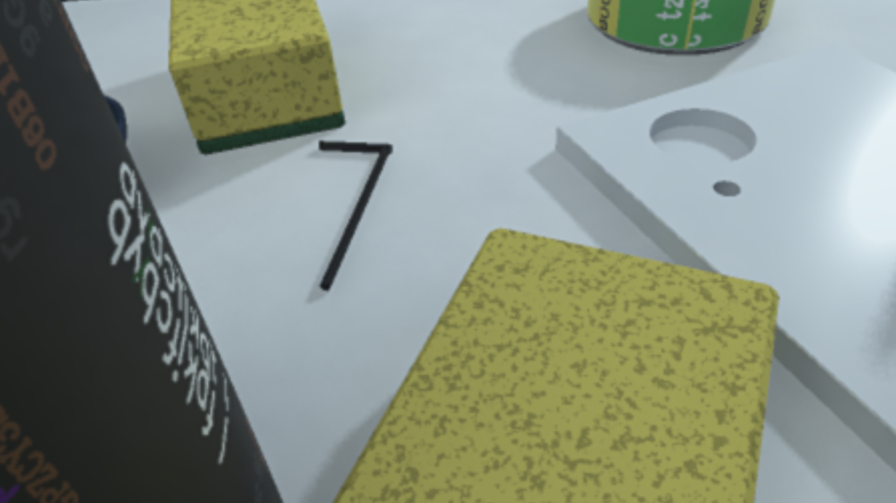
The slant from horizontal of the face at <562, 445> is 0 deg.
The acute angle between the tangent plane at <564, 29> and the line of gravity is 90 deg.
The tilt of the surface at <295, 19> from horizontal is 0 deg.
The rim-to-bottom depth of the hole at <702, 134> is 0.3 in.
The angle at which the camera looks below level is 41 deg.
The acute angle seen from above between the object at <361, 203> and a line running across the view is 79 deg.
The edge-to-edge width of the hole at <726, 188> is 0.3 in.
